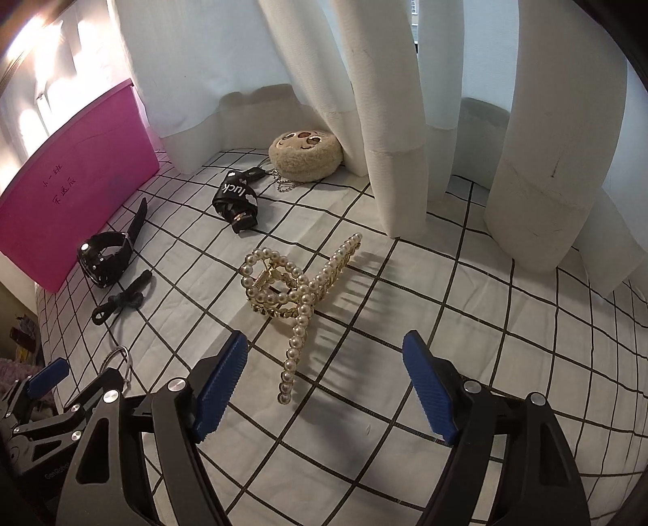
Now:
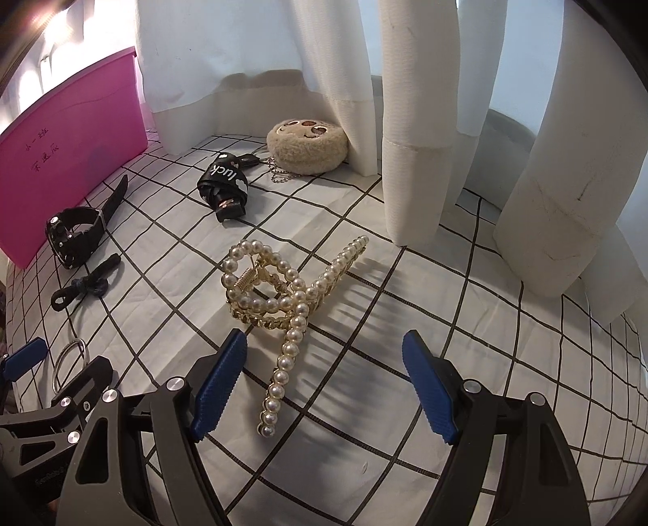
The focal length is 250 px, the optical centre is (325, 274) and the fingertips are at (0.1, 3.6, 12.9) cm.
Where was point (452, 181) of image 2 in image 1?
[432, 175]
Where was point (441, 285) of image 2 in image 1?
[432, 269]
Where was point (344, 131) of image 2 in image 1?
[336, 138]
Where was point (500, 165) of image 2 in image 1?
[485, 150]
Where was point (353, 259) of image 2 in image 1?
[349, 254]
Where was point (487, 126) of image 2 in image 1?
[466, 116]
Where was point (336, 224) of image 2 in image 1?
[336, 224]
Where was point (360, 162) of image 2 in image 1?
[354, 164]
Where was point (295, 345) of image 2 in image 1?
[302, 327]
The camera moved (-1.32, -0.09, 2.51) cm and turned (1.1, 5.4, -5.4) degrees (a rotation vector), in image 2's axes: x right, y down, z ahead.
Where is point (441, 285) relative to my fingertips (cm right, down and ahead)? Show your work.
In image 1: (432, 269)
Lens distortion: small
With the camera's turn undone = (432, 269) rotated by (-1.1, -5.4, 5.4) degrees = (405, 283)
Shift in x = 405 − 441 = -36 px
Pixels from centre = 405 − 325 = 80 px
Depth = (focal length × move right − pixels from centre × move ahead) / shift = (250 × (-1.32) − 80 × 2.51) / (-36) = (-330 − 200.8) / (-36) = -530.8 / (-36) = 14.7 cm
Right of the camera ≈ 7.3 cm
Down from the camera ≈ 0.7 cm
Offset = (right, down, depth) − fingertips = (7.3, 0.7, 14.7) − (0.1, 3.6, 12.9) = (7.2, -2.9, 1.8) cm
Would the fingertips close on that exact spot? no
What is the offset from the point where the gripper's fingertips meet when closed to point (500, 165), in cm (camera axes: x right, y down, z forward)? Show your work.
In image 1: (485, 150)
Lens distortion: too large to triangulate
Depth ≈ 16.6 cm
Right of the camera ≈ 15.6 cm
Down from the camera ≈ -9.7 cm
Offset = (right, down, depth) − fingertips = (15.6, -9.7, 16.6) − (0.1, 3.6, 12.9) = (15.5, -13.3, 3.7) cm
Would the fingertips close on that exact spot? no
